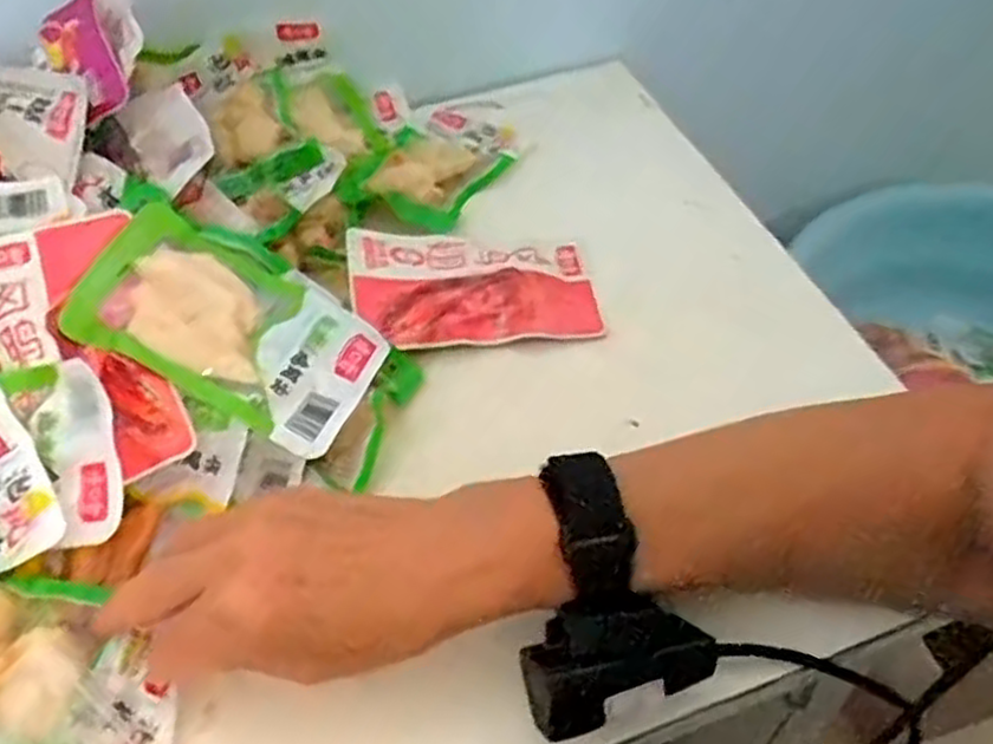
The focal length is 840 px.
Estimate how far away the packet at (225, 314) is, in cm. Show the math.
Endpoints: (93, 261), (359, 401)
Physical span ≈ 14.8 cm
Apparent span = sqrt((359 - 93)^2 + (401 - 261)^2) = 301 px
Distance = focal length * physical span / apparent span = 840 * 14.8 / 301 = 41.3 cm
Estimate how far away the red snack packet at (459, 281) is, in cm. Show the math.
Endpoints: (349, 289), (594, 289)
Physical span ≈ 14.0 cm
Apparent span = 594 - 349 = 245 px
Distance = focal length * physical span / apparent span = 840 * 14.0 / 245 = 48.0 cm
